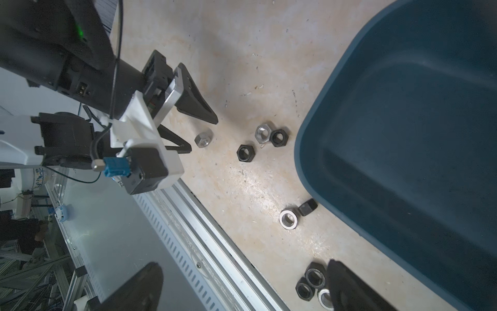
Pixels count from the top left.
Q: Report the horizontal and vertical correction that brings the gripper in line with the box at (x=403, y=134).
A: 159 mm right, 36 mm up
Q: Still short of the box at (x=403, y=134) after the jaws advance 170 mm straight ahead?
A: No
